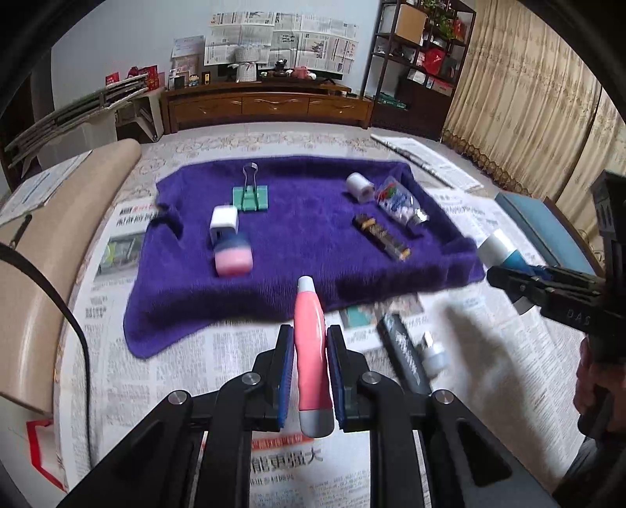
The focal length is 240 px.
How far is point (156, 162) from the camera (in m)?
0.351
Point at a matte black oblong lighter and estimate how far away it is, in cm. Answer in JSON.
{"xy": [405, 356], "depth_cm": 17.2}
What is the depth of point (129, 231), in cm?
23.2
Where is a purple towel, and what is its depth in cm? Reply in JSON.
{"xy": [305, 242], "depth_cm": 24.4}
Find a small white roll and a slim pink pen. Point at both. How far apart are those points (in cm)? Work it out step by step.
Small white roll: pixel (360, 188), depth ≈ 29.2 cm
Slim pink pen: pixel (311, 352), depth ≈ 11.1 cm
Difference in the image plane ≈ 16.0 cm
Depth difference = 29.2 - 11.1 = 18.1 cm
Straight-line distance = √(difference in the image plane² + depth difference²) = √(16.0² + 18.1²) = 24.2 cm
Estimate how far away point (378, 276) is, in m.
0.191
